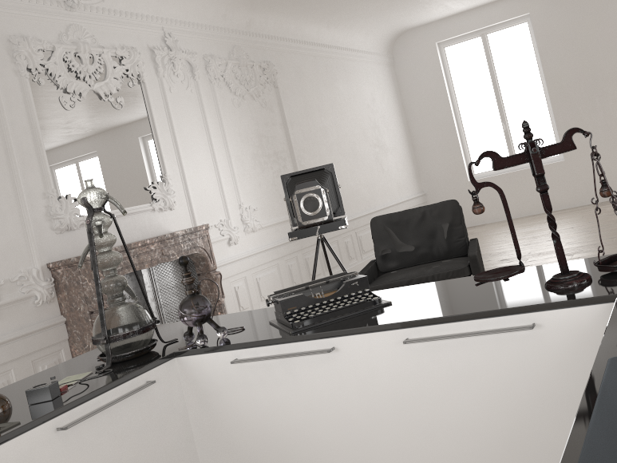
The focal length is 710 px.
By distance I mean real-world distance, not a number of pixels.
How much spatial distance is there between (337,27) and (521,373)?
961 centimetres

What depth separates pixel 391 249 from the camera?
611 cm

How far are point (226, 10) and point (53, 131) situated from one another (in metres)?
3.19

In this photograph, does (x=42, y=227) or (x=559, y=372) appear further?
(x=42, y=227)

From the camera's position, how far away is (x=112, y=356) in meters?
2.50

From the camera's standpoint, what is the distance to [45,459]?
1983 mm

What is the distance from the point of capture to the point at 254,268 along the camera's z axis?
26.5 feet

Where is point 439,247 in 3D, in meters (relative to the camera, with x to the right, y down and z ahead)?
(1.12, 0.13, 5.99)

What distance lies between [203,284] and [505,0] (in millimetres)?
8213

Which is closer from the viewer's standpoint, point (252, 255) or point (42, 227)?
point (42, 227)

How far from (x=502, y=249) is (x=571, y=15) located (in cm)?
491

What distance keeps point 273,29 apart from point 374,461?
26.1ft

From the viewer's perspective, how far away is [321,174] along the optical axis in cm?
642

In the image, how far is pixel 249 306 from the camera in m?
7.89

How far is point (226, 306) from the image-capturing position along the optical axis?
7528 millimetres

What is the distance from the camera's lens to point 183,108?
7.48 meters

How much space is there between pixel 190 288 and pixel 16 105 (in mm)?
3888

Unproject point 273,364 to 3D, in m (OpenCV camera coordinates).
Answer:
(-0.11, 0.42, 2.29)

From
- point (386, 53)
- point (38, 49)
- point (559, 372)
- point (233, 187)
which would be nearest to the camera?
point (559, 372)

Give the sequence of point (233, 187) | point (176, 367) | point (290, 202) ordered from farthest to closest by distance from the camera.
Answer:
1. point (233, 187)
2. point (290, 202)
3. point (176, 367)

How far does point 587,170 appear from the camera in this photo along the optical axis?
1180cm

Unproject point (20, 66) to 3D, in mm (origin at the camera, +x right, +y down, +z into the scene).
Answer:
(-2337, -1339, 5744)

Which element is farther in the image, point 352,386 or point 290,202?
point 290,202
